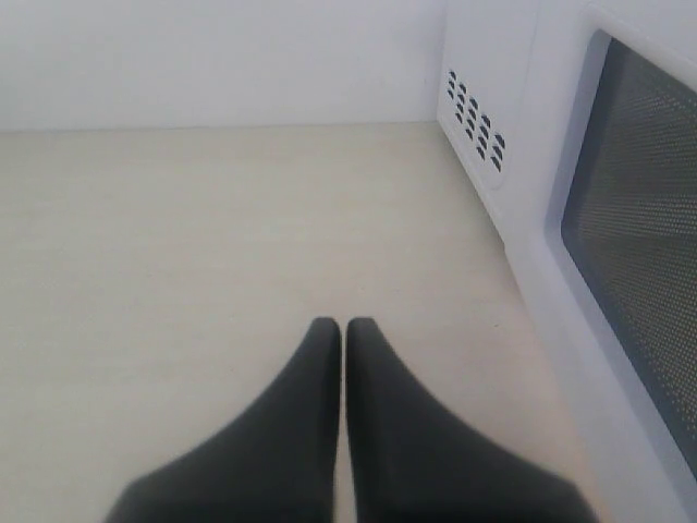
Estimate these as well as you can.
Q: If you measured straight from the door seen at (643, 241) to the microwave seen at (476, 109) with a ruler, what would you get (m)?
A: 0.271
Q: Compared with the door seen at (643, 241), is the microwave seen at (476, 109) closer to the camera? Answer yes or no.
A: No.
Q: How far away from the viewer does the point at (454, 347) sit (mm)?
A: 364
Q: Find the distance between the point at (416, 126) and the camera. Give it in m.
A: 0.673
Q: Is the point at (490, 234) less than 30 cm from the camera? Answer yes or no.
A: No.
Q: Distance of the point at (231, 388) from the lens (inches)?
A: 13.3
